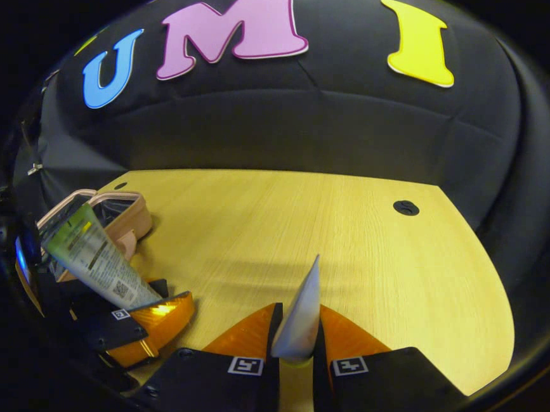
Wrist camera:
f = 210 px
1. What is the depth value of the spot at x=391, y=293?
19.3 cm
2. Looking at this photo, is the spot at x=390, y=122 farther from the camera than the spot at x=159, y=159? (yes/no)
no
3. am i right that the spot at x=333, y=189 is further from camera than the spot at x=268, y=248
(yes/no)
yes
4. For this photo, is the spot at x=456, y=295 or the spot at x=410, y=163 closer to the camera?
the spot at x=456, y=295
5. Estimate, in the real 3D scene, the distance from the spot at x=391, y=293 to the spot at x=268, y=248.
18.2 cm
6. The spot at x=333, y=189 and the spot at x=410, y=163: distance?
20.2 cm
